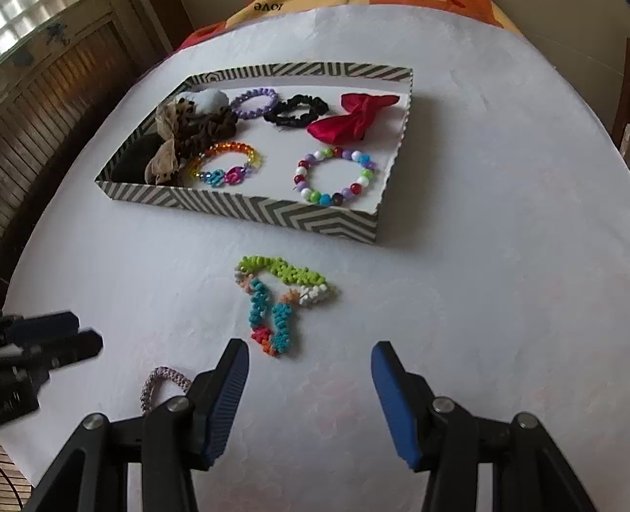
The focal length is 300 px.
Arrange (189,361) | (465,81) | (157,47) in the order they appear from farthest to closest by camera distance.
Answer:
1. (157,47)
2. (465,81)
3. (189,361)

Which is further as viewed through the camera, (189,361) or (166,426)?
(189,361)

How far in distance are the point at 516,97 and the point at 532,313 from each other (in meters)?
0.30

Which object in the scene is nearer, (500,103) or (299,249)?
(299,249)

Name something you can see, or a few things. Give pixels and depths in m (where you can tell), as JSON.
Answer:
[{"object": "zigzag-patterned tray", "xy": [248, 208], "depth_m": 0.224}, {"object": "pinkish coil hair tie", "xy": [158, 376]}]

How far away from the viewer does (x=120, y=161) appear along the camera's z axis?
0.27 m

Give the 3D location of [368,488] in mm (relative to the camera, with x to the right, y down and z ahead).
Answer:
(32, 135, 132)

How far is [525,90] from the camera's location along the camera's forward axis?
28.3 centimetres

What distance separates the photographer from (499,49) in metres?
0.30

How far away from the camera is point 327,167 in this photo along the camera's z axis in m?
0.26

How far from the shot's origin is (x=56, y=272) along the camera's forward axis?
26.8 cm

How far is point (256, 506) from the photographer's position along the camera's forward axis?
5.25 inches

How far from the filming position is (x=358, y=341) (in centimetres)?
18.0

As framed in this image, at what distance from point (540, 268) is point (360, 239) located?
146 mm

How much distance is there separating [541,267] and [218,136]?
0.34 m

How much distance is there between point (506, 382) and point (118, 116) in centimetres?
68.4

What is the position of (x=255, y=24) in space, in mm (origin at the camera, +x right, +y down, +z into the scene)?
(-100, -404, 392)

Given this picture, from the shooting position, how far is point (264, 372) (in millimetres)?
179
